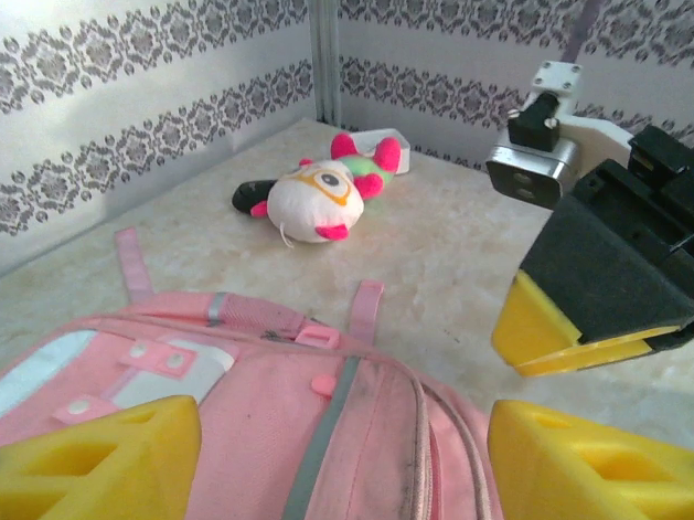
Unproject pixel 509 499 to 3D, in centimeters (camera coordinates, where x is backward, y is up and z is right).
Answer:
(-8.5, -4.7, 3.2)

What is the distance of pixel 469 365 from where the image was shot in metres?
0.409

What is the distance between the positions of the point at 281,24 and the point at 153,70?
0.826 feet

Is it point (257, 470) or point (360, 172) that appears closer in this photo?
point (257, 470)

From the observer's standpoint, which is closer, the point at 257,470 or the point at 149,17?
the point at 257,470

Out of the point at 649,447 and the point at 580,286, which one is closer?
the point at 649,447

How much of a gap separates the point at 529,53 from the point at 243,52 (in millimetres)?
434

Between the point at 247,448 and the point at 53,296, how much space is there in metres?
0.380

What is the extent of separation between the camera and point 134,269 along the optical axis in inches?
20.58

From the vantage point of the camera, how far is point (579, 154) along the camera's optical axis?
0.700 ft

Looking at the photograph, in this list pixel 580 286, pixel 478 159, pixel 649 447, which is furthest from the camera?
pixel 478 159

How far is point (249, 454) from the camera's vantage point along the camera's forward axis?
0.244 meters

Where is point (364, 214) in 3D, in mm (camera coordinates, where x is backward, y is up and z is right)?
(-602, 62, 24)

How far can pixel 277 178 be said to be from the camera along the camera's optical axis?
2.238ft

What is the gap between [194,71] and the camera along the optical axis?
64.0 cm

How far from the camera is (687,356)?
410mm

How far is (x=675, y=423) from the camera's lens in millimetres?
361

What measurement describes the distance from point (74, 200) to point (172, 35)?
0.262 m

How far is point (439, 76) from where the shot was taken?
28.28 inches

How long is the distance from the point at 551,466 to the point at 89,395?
312mm

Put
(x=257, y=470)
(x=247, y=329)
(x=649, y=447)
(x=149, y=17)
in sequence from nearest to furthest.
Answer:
(x=649, y=447) < (x=257, y=470) < (x=247, y=329) < (x=149, y=17)

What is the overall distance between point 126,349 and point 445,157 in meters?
0.634

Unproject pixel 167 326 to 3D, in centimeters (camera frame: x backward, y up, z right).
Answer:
(-36.3, -5.6, -15.2)
